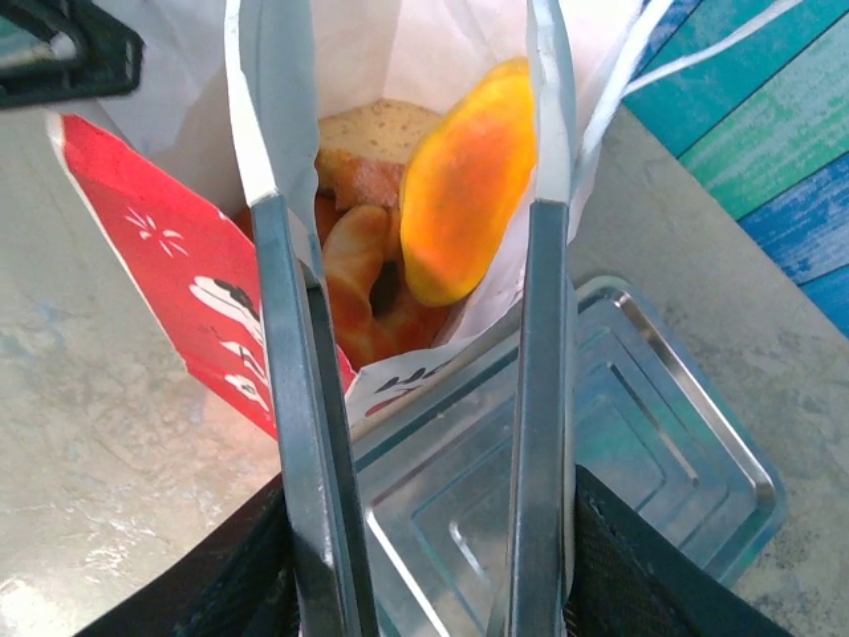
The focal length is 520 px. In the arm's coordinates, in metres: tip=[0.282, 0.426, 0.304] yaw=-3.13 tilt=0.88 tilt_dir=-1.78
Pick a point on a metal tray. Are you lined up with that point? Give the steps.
Metal tray: at (658, 437)
Spot straight below the gripper: (328, 509)
Offset right in the picture: about 0.275 m
Offset up in the picture: about 0.057 m
Picture right, in the arm's axes = (cos(yaw), sin(yaw)) = (cos(-3.13), sin(-3.13)) = (-1.000, -0.012)
Picture up, in the arm's axes = (-sin(yaw), cos(yaw)) = (0.012, -1.000)
Move = offset right * picture right + offset up * picture up = 0.275 * (-1.000, -0.012) + 0.057 * (0.012, -1.000) = (-0.274, -0.060) m
Target = tip + move = (0.282, 0.426) + (-0.274, -0.060) = (0.008, 0.366) m
Distance to move = sqrt((-0.274)^2 + (-0.060)^2) = 0.280 m
Lined up (within 0.02 m)? 0.280 >= 0.02, so no
